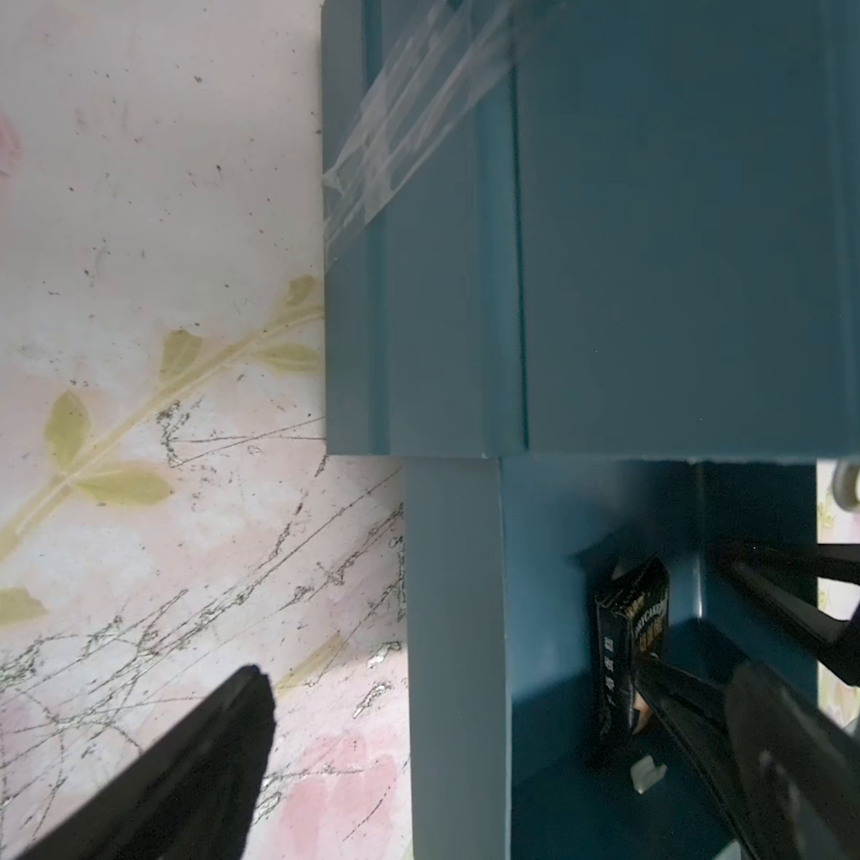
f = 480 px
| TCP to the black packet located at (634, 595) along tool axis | 0.09m. |
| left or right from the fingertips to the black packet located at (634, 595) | Right. |
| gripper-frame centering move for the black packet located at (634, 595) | Right: 0.06m, down: 0.07m. |
